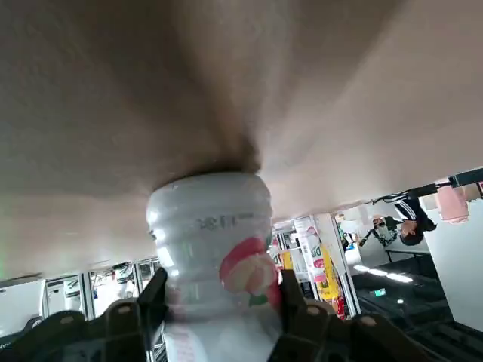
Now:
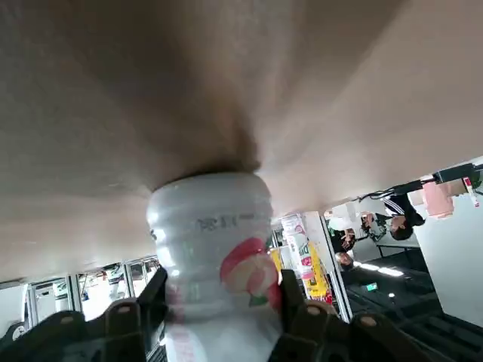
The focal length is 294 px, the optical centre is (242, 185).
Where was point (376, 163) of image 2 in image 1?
[405, 162]
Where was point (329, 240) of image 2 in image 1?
[340, 243]
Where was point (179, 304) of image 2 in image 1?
moved
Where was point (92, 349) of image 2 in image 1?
on the gripper
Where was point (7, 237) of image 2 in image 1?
[55, 225]
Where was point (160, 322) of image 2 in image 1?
on the gripper
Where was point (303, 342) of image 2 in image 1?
on the gripper
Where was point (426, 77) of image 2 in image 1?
out of view
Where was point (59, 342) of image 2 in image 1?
on the gripper
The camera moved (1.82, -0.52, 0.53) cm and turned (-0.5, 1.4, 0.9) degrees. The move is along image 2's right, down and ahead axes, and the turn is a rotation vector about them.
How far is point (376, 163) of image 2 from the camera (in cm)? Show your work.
Match in image 1: (405, 162)
Lens distortion: small
Corrected for the turn = (405, 162) rotated by (0.5, -1.4, -0.9) degrees = (395, 157)
Shift in x = 395 − 376 = 19 px
Pixels from centre = 395 − 242 = 153 px
Depth = (focal length × move right − pixels from centre × move ahead) / shift = (294 × 1.82 − 153 × 0.53) / 19 = (535.08 − 81.09) / 19 = 453.99 / 19 = 23.9 cm
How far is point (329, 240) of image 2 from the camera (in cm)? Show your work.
Match in image 1: (340, 243)
Lens distortion: small
Corrected for the turn = (340, 243) rotated by (0.5, -1.4, -0.9) degrees = (333, 238)
Shift in x = 333 − 329 = 4 px, too small to triangulate
Estimated depth ≈ 107.4 cm
